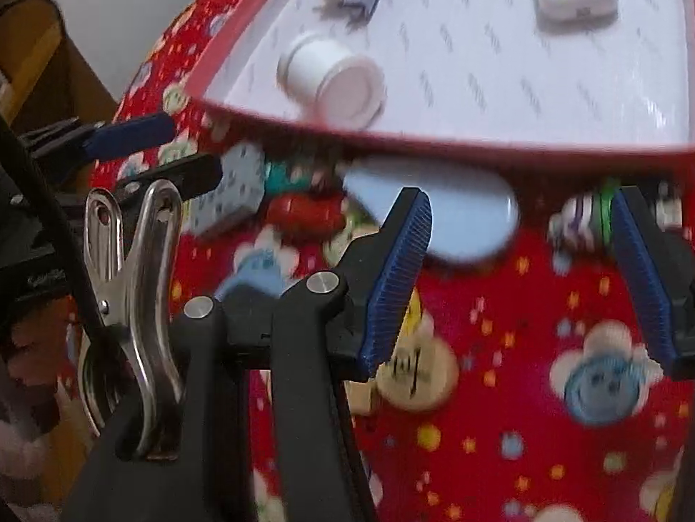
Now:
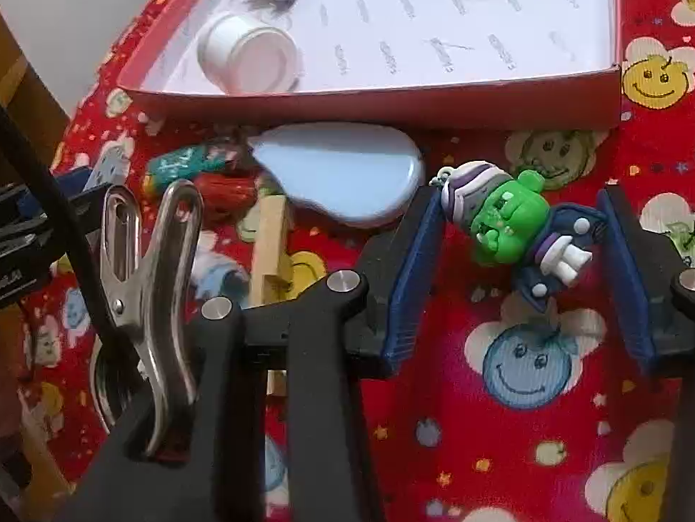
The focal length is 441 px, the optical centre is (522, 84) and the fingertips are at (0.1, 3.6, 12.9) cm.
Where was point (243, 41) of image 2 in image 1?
[333, 73]
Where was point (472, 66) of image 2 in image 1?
[561, 114]
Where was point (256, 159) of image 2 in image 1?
[346, 186]
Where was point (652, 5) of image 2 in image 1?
out of view
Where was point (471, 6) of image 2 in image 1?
[557, 47]
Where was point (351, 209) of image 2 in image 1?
[447, 247]
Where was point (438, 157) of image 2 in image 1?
[530, 200]
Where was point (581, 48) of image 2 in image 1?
[664, 107]
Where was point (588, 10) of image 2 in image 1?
[670, 64]
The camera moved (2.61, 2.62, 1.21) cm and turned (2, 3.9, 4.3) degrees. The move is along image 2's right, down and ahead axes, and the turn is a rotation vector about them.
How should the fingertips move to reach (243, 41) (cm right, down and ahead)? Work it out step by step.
Match in image 1: (333, 73)
Lens distortion: too large to triangulate
Depth ~ 16.2 cm
Right of the camera ~ -12.0 cm
Down from the camera ~ -1.8 cm
Offset = (right, down, depth) - fingertips = (-12.0, -1.8, 16.2) - (0.1, 3.6, 12.9) = (-12.1, -5.4, 3.3) cm
Between the fingers? no
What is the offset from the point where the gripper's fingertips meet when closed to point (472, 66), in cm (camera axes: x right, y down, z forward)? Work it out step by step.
Match in image 1: (561, 114)
Lens distortion: small
With the camera's turn undone = (561, 114) rotated by (-2, -3.9, -4.3) degrees = (534, 127)
Shift in x = 534 - 472 = 62 px
Pixels from centre = 534 - 522 = 12 px
Depth = (focal length * move right - pixels from centre * move ahead) / shift = (441 * 2.61 - 12 * 1.21) / 62 = (1151.01 - 14.52) / 62 = 1136.49 / 62 = 18.3 cm
Right of the camera = (x - centre x) * depth / focal length = (472 - 522) * 18.3 / 441 = -2.1 cm
Down from the camera = (y - centre y) * depth / focal length = (66 - 84) * 18.3 / 441 = -0.7 cm
Offset = (right, down, depth) - fingertips = (-2.1, -0.7, 18.3) - (0.1, 3.6, 12.9) = (-2.2, -4.3, 5.4) cm
Between the fingers? no
